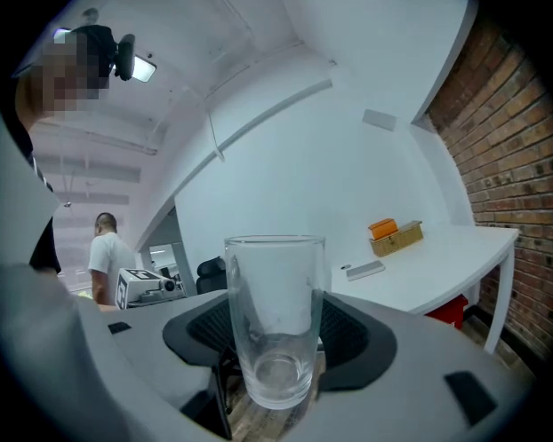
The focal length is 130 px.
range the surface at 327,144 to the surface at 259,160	0.558m
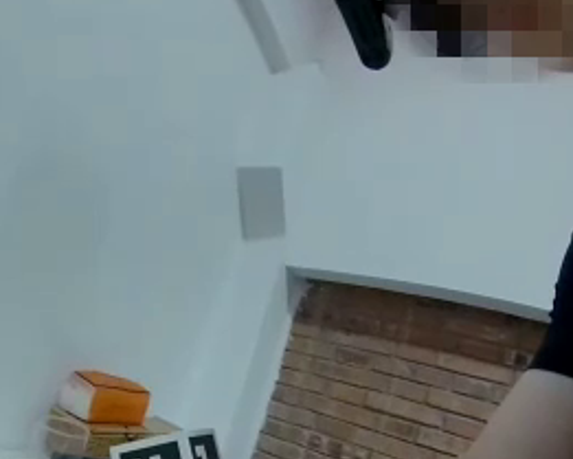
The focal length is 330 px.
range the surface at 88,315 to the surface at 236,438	0.585m
